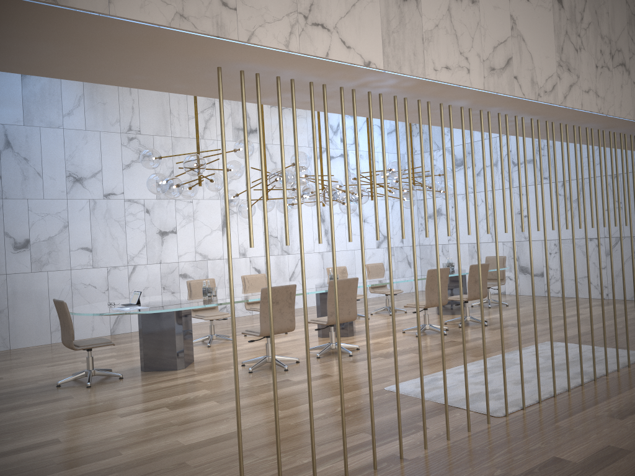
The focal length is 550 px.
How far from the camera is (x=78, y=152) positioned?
9860 millimetres

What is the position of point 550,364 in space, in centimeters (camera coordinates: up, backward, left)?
(-137, -596, -253)

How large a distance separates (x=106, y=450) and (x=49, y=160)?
6905 mm

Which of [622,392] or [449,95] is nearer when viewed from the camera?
[449,95]

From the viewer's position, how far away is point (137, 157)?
10.5 metres

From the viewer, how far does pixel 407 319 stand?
9948 mm

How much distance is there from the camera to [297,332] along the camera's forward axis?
9180 mm

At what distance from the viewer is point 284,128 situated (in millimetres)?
12590

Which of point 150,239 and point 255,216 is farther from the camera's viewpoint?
point 255,216

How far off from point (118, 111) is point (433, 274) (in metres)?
6.56

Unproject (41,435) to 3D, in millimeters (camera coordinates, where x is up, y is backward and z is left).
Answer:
(-1648, -4589, 2300)

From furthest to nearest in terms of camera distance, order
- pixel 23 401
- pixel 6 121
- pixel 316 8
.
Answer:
pixel 6 121 > pixel 23 401 > pixel 316 8

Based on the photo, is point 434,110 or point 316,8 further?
point 434,110

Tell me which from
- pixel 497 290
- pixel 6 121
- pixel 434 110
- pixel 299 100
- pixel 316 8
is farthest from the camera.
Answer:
pixel 497 290

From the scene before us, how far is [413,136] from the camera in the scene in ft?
49.7

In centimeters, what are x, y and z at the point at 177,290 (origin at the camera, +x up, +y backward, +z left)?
(-105, -1087, 276)

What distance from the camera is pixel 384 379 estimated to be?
18.9ft

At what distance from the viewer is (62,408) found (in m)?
5.38

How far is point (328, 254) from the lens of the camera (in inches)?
519

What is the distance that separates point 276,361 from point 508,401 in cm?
283

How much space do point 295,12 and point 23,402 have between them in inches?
194

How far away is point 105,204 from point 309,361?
26.2 feet

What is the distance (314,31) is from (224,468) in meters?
2.82
